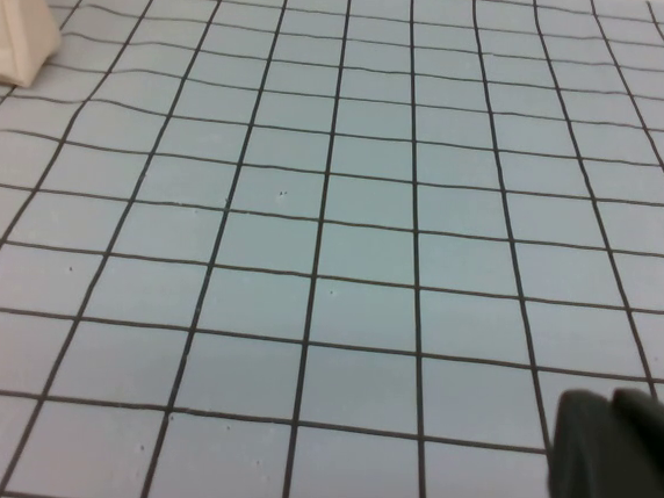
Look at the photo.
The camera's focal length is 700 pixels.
Estimate the distance from the camera to pixel [250, 197]. Use millimeters. Answer: 376
Which one is farther, camera-wise: pixel [175, 20] or pixel [341, 375]? Answer: pixel [175, 20]
Do you think pixel [526, 434] or pixel [543, 200] is closer to the camera? Answer: pixel [526, 434]
What's the z-distance of pixel [519, 301] from the camera in millimeters? Answer: 340
How far does the camera sit from pixel [474, 302] in millimeters? Answer: 336
How much is the distance from pixel [474, 302] to pixel [519, 301] in millimeters? Answer: 23
